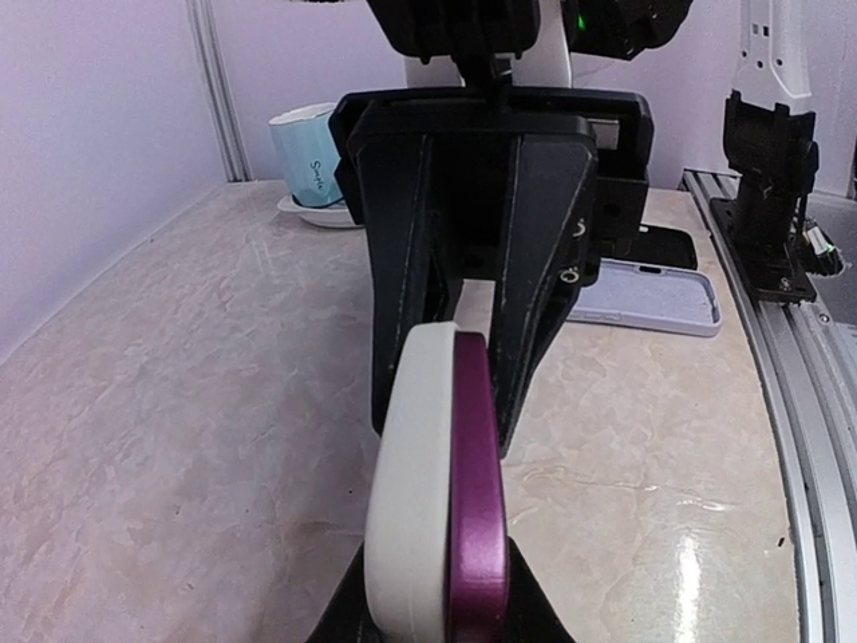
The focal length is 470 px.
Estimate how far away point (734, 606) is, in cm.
15.8
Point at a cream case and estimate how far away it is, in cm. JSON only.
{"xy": [409, 497], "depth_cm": 6.4}
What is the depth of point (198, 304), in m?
0.42
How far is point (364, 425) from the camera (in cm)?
27.9
